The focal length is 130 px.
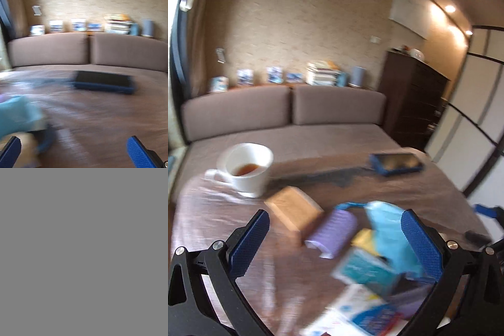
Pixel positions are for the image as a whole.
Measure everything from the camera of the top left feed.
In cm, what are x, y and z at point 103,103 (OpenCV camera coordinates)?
(4.1, 4.1, 26.7)

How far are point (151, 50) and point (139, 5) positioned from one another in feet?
2.005

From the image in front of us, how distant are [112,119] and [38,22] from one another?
1696 millimetres

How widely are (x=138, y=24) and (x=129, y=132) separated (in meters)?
1.620

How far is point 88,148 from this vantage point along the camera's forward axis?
0.181 m

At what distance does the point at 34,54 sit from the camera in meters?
1.420

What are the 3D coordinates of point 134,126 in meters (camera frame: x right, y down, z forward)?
(0.093, 0.075, 0.214)

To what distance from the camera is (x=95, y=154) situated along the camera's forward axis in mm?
172

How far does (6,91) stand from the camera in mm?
311

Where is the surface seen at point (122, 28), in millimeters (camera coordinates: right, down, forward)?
(454, -652, 1369)

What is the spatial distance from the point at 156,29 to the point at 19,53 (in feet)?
5.808

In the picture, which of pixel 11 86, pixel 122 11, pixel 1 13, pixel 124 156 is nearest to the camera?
pixel 124 156

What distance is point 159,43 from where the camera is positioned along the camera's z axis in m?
1.220

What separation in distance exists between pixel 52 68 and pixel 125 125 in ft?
4.152

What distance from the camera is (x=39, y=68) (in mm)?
1396

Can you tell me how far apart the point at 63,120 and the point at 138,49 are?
1.310m

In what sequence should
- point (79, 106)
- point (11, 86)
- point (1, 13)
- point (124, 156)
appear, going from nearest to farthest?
point (124, 156)
point (79, 106)
point (11, 86)
point (1, 13)

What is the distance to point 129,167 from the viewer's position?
5.91 inches

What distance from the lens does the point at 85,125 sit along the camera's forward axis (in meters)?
0.219

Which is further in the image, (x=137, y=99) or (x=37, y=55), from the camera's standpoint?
(x=37, y=55)

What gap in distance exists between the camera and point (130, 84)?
30.5cm

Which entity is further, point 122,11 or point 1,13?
point 122,11

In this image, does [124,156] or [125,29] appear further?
[125,29]
